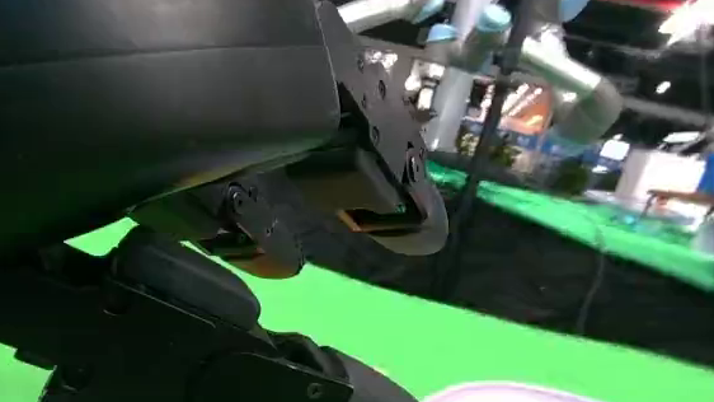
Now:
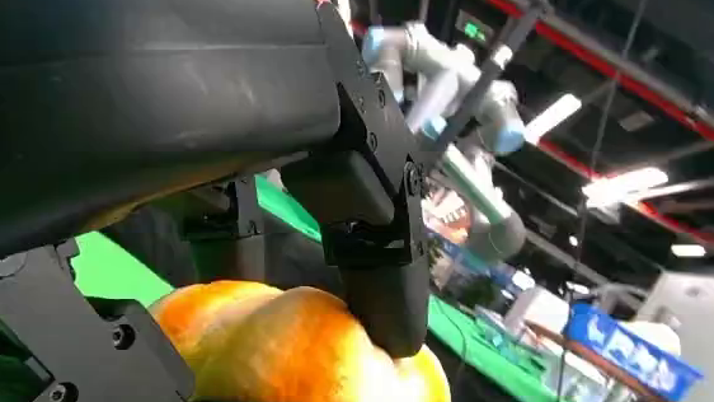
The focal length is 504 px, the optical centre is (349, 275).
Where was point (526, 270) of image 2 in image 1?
[617, 136]
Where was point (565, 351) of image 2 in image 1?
[713, 210]
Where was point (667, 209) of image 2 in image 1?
out of view
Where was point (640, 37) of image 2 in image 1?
out of view
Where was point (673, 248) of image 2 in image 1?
out of view
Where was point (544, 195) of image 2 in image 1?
[616, 47]
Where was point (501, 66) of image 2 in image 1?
out of view
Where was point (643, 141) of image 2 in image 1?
out of view
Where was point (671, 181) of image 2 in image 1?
out of view
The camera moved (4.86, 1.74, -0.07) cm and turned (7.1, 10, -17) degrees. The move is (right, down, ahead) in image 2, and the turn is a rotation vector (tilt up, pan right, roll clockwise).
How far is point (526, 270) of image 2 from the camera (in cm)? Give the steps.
In image 1: (617, 136)
Lens distortion: small
With the camera's turn undone = (617, 136) rotated by (-7.1, -10, 17) degrees = (527, 272)
Parallax in y = 272 − 270 = 2 px, too small to triangulate
Depth by eye ≈ 580.0 cm
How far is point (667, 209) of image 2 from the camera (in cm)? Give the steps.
In image 1: out of view, so can't triangulate
Depth by eye ≈ 556.7 cm
